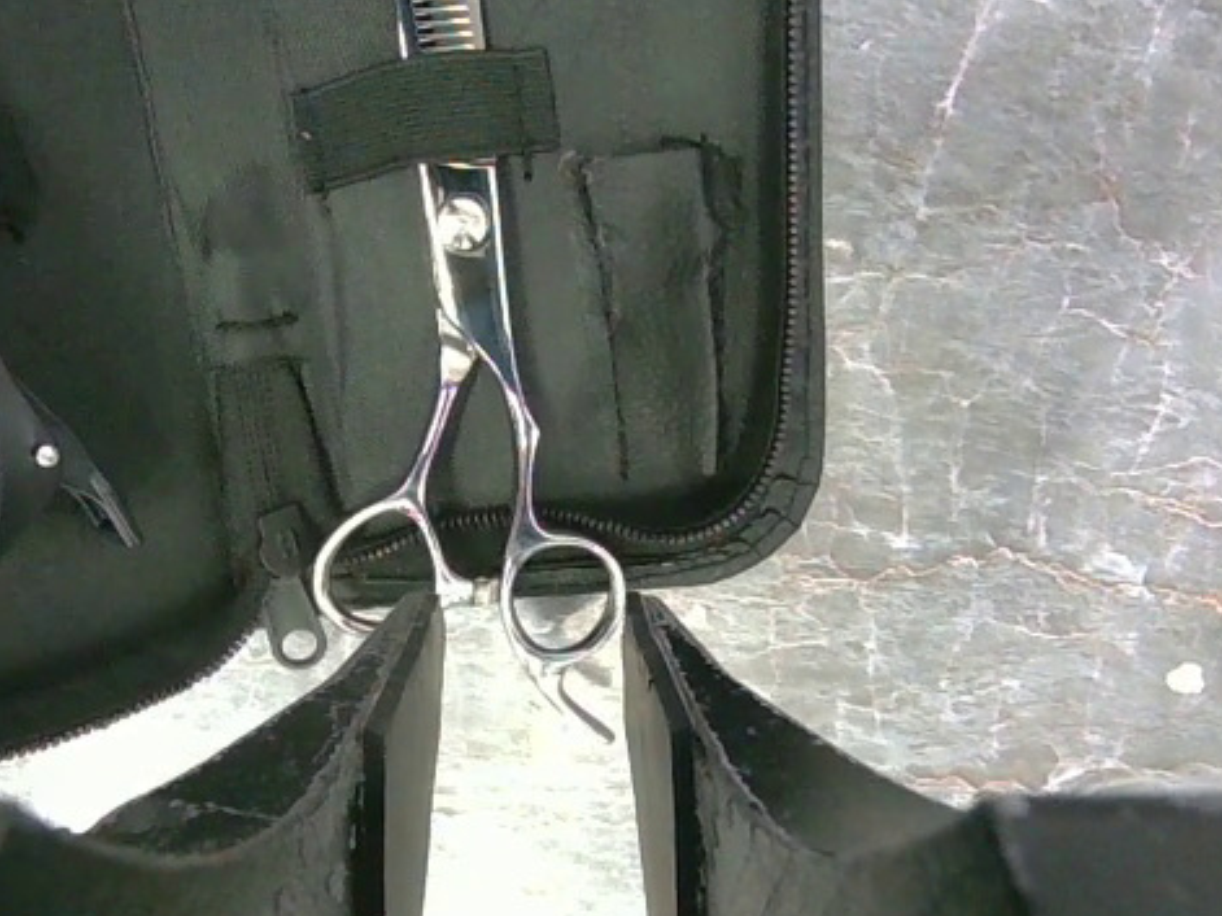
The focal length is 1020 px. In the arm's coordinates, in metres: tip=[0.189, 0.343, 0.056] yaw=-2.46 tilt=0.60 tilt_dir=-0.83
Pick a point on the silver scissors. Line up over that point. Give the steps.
Silver scissors: pixel (439, 6)
Spot straight below the gripper: (543, 552)
Offset right in the picture ~ -0.016 m
Offset up in the picture ~ 0.089 m
Picture right, in the arm's axes = (cos(yaw), sin(yaw)) = (cos(-2.46), sin(-2.46)) = (-0.777, -0.630)
Picture up, in the arm's axes = (-sin(yaw), cos(yaw)) = (0.630, -0.777)
Move = offset right * picture right + offset up * picture up = -0.016 * (-0.777, -0.630) + 0.089 * (0.630, -0.777) = (0.069, -0.059) m
Target = tip + move = (0.189, 0.343) + (0.069, -0.059) = (0.258, 0.284) m
Length of the move = sqrt(0.069**2 + (-0.059)**2) = 0.091 m
Lined up before moving (within 0.02 m)? 0.091 >= 0.02, so no
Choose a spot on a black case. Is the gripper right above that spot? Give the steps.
Black case: pixel (216, 312)
Spot straight below the gripper: (543, 552)
Offset right in the picture ~ -0.058 m
Offset up in the picture ~ 0.041 m
Picture right, in the arm's axes = (cos(yaw), sin(yaw)) = (cos(-2.46), sin(-2.46)) = (-0.777, -0.630)
Picture up, in the arm's axes = (-sin(yaw), cos(yaw)) = (0.630, -0.777)
Move = offset right * picture right + offset up * picture up = -0.058 * (-0.777, -0.630) + 0.041 * (0.630, -0.777) = (0.071, 0.005) m
Target = tip + move = (0.189, 0.343) + (0.071, 0.005) = (0.260, 0.348) m
Length of the move = sqrt(0.071**2 + 0.005**2) = 0.071 m
Lined up (within 0.02 m)? 0.071 >= 0.02, so no
